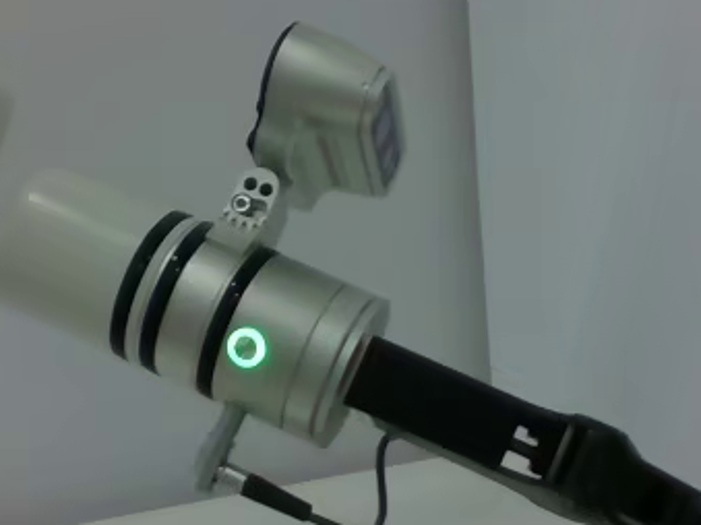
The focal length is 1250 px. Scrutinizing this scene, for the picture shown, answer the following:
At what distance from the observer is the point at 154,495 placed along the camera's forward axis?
85.6 cm

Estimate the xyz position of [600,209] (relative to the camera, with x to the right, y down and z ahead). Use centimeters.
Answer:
(15.6, -3.2, 79.0)

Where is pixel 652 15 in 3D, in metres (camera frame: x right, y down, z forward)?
(0.171, -0.139, 0.730)

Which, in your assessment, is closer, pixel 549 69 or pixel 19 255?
pixel 19 255

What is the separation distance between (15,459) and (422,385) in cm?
48.3

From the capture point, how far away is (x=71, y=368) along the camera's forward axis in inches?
32.28

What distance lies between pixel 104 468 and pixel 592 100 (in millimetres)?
399

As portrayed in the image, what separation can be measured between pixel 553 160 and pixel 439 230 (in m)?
0.132

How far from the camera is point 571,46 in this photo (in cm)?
79.6

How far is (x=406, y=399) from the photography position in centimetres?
40.3

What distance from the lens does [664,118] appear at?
0.731 meters

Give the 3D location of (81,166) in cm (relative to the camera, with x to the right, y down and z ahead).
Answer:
(-17.1, -6.1, 79.8)

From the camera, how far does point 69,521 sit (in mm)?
833

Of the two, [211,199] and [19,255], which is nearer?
[19,255]

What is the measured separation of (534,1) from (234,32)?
196 millimetres

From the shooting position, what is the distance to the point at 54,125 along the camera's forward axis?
0.792 meters

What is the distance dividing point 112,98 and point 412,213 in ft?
0.786

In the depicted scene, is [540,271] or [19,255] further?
[540,271]

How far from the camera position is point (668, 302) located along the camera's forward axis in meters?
0.744

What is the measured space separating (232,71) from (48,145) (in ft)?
0.437

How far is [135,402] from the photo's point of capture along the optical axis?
84.2cm
